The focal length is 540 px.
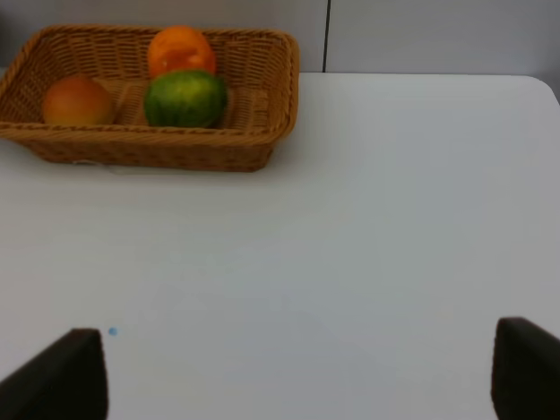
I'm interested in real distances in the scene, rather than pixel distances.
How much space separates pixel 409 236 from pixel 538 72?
315 millimetres

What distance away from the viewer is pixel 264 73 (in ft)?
2.016

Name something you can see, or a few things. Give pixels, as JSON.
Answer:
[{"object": "light basket", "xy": [264, 129]}]

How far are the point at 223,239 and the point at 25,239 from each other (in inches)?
6.92

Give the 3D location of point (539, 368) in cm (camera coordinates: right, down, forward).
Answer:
(4.7, 2.9, 9.9)

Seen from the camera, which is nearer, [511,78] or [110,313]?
[110,313]

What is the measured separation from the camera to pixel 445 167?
541 millimetres

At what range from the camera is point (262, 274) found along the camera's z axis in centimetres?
45.7

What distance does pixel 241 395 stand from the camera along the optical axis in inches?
15.22

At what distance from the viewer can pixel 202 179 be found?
53.5 cm

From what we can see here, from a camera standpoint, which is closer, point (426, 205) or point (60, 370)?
point (60, 370)

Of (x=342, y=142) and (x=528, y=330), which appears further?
(x=342, y=142)

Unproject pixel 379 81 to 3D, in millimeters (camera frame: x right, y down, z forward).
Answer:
(118, -152, 642)

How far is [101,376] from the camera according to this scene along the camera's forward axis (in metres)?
0.118

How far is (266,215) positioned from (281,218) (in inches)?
0.58

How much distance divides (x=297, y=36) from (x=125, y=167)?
0.250m

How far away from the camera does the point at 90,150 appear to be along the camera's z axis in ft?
1.692

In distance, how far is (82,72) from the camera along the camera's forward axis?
25.03 inches
